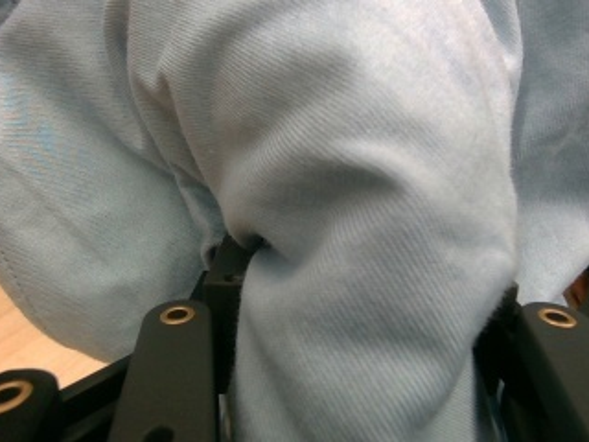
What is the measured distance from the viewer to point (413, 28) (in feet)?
0.207

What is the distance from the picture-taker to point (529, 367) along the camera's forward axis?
6.2 cm

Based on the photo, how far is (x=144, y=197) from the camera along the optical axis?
0.307 ft

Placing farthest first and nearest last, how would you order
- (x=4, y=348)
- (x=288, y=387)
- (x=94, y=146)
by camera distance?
(x=4, y=348)
(x=94, y=146)
(x=288, y=387)

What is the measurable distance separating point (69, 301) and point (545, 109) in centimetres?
11.8

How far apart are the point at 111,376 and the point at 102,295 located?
2.7 cm

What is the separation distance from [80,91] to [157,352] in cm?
6.1

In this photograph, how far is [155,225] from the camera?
0.309 ft

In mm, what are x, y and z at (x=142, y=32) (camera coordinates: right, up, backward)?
(-29, 36, -76)

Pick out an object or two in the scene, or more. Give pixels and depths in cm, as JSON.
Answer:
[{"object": "cloth", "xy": [328, 185], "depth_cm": 6.0}]

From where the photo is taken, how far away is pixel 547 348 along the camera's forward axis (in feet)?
0.200

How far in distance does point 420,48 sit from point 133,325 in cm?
8.4

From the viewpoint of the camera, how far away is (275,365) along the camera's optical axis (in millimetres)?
62

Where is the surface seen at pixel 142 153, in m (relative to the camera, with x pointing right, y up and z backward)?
(-0.034, 0.015, -0.092)

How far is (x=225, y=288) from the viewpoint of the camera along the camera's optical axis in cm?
7.6

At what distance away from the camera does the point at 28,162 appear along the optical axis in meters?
0.085

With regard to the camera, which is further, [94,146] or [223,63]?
[94,146]

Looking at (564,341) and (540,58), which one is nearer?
(564,341)
